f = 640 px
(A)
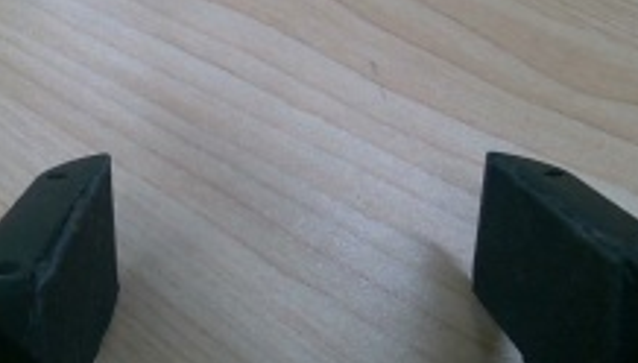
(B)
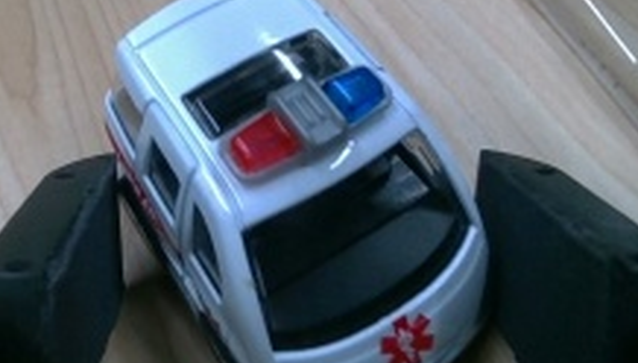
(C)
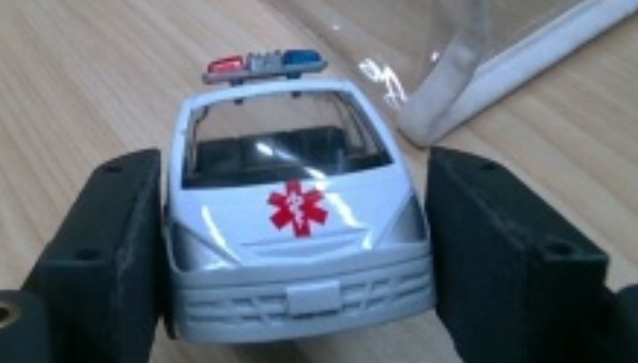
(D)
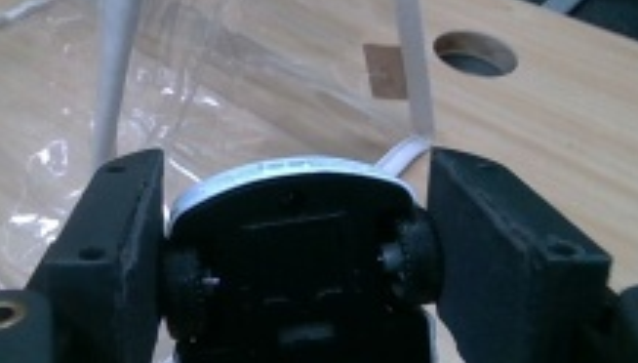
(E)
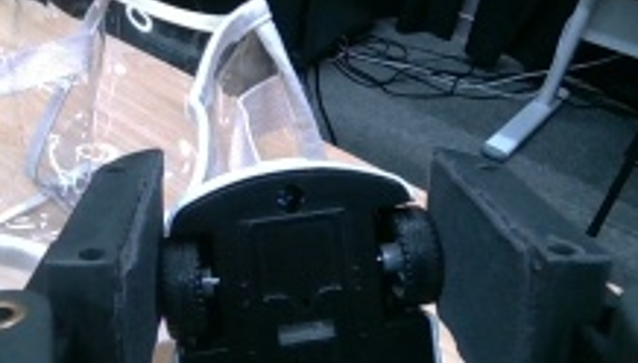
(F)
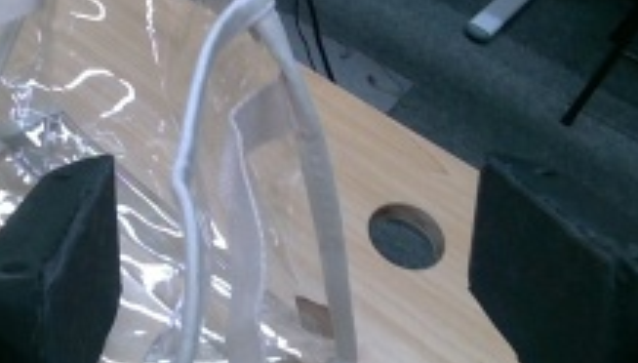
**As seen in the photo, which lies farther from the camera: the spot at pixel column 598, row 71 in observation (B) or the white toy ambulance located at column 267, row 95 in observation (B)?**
The spot at pixel column 598, row 71 in observation (B)

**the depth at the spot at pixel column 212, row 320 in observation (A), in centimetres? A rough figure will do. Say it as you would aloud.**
Ten centimetres

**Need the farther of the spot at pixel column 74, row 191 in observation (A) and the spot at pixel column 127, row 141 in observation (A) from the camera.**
The spot at pixel column 127, row 141 in observation (A)

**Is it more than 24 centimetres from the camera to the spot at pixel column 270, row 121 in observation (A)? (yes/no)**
No

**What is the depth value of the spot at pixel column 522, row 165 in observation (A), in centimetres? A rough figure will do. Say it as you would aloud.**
Nine centimetres

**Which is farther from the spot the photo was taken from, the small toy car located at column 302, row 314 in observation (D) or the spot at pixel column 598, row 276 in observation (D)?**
The small toy car located at column 302, row 314 in observation (D)

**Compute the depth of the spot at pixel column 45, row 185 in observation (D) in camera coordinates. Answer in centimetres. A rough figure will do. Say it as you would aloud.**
Twenty-seven centimetres

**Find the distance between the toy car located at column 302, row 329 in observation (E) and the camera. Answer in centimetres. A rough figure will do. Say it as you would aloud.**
Nine centimetres

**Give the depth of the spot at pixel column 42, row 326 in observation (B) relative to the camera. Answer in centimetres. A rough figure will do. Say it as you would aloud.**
Six centimetres

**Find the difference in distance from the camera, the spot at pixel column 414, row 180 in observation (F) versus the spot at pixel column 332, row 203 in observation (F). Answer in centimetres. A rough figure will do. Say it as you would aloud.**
Eighteen centimetres

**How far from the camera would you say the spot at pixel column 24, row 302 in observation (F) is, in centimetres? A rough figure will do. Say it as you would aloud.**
Six centimetres

